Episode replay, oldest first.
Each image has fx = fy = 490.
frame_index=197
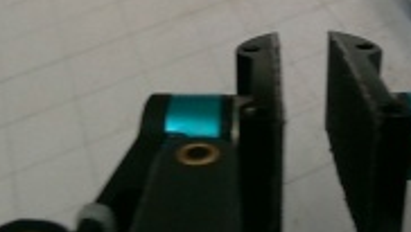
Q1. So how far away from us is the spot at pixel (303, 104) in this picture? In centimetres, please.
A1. 15.6 centimeters

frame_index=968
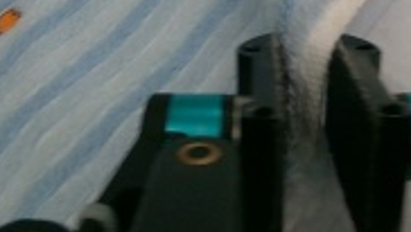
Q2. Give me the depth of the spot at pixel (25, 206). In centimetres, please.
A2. 11.8 centimeters

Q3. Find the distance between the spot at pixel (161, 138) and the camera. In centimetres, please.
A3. 7.8 centimeters

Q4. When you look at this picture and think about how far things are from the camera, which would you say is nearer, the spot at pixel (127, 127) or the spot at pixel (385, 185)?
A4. The spot at pixel (385, 185)

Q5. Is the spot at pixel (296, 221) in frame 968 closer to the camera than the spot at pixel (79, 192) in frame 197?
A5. Yes

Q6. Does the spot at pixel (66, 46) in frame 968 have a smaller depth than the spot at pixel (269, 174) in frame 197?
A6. No

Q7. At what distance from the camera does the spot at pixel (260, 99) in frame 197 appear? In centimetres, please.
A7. 8.1 centimeters

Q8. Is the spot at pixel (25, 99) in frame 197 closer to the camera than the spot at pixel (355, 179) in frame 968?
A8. No

